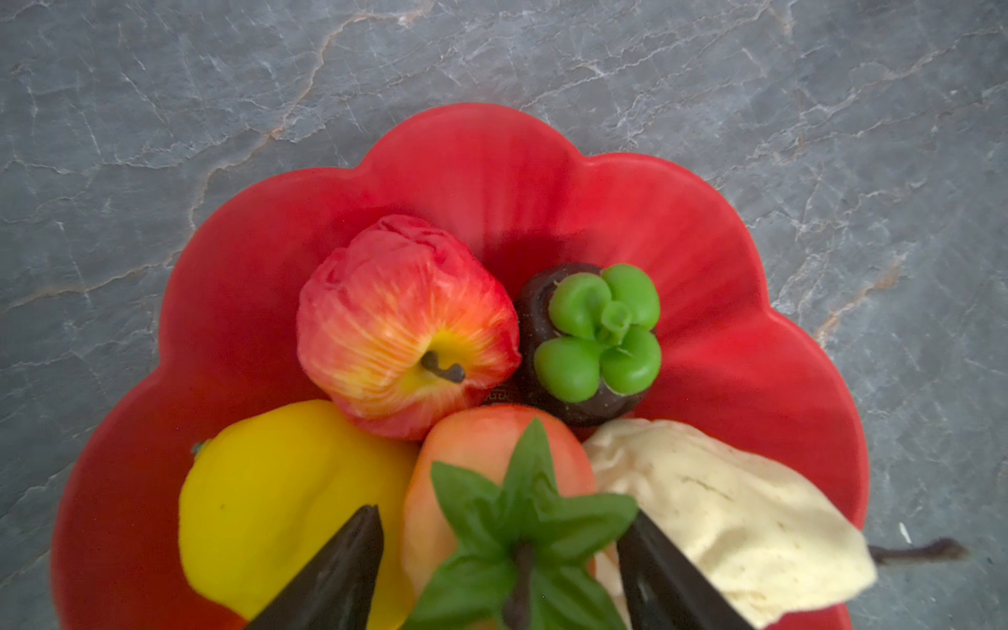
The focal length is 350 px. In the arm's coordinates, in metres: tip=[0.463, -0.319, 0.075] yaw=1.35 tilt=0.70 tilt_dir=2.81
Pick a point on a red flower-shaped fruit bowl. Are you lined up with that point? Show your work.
Red flower-shaped fruit bowl: at (478, 169)
Spot straight below the gripper: (497, 524)
Gap right in the image ≈ -0.005 m
Gap up in the image ≈ 0.119 m
Image right, in the arm's axes = (cos(yaw), sin(yaw)) = (cos(1.35), sin(1.35)) = (0.219, 0.976)
Image up, in the arm's axes = (-sin(yaw), cos(yaw)) = (-0.976, 0.219)
Move = gap right × image right + gap up × image up = -0.005 × (0.219, 0.976) + 0.119 × (-0.976, 0.219) = (-0.117, 0.021) m
Target = tip + move = (0.463, -0.319) + (-0.117, 0.021) = (0.346, -0.298) m
Distance to move = √((-0.117)² + 0.021²) = 0.119 m
Lined up (within 0.02 m)? 0.119 ≥ 0.02, so no
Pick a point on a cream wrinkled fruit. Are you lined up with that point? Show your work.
Cream wrinkled fruit: at (747, 517)
Spot straight below the gripper: (497, 524)
Gap right in the image ≈ 0.070 m
Gap up in the image ≈ -0.001 m
Image right, in the arm's axes = (cos(yaw), sin(yaw)) = (cos(1.35), sin(1.35)) = (0.219, 0.976)
Image up, in the arm's axes = (-sin(yaw), cos(yaw)) = (-0.976, 0.219)
Move = gap right × image right + gap up × image up = 0.070 × (0.219, 0.976) + (-0.001) × (-0.976, 0.219) = (0.016, 0.068) m
Target = tip + move = (0.463, -0.319) + (0.016, 0.068) = (0.479, -0.251) m
Distance to move = √(0.016² + 0.068²) = 0.070 m
Lined up (within 0.02 m)? 0.070 ≥ 0.02, so no
